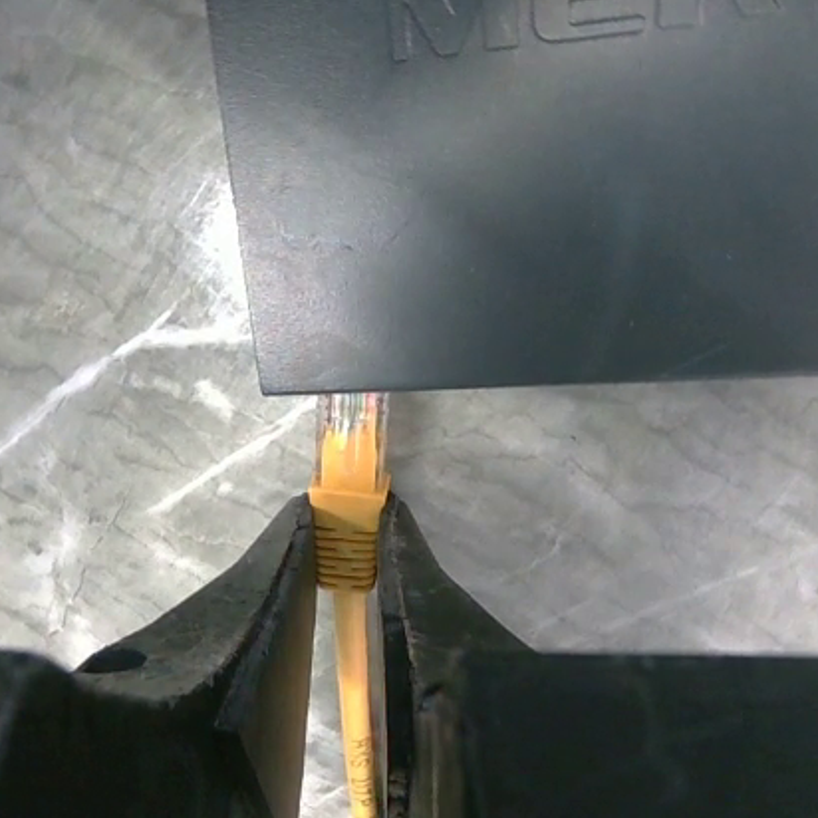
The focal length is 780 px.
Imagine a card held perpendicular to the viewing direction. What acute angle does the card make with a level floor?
21 degrees
